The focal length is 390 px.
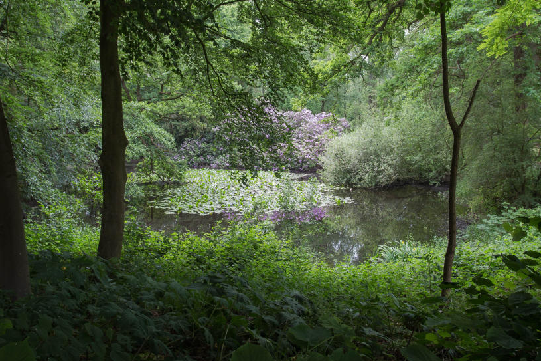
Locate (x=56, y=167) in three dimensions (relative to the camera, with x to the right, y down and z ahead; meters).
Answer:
(-4.30, -0.27, 7.84)

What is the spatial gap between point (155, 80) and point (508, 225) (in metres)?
10.2

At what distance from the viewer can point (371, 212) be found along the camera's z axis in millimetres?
13244

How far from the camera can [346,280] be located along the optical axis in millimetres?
4852

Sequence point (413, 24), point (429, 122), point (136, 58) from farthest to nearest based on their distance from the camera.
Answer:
point (429, 122) → point (413, 24) → point (136, 58)

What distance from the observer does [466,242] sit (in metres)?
7.95

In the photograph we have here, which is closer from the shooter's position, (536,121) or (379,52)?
(379,52)

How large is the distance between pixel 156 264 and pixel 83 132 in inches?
229

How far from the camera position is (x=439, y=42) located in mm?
8756

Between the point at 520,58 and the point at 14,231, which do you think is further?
the point at 520,58

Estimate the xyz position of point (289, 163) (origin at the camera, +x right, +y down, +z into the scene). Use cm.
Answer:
(25, -23, 493)

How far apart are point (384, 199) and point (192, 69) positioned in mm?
11752

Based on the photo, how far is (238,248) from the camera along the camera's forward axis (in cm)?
598

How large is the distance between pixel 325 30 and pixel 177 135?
17.0 meters

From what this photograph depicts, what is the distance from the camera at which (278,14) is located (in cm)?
505

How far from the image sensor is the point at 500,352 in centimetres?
109

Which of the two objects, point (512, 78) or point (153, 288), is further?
point (512, 78)

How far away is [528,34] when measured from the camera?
322 inches

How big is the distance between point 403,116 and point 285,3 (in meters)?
10.8

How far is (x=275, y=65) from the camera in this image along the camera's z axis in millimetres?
4814

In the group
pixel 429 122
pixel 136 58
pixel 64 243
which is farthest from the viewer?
pixel 429 122

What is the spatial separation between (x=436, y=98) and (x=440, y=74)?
0.87 metres

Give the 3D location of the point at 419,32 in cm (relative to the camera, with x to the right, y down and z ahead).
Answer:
(380, -377, 954)
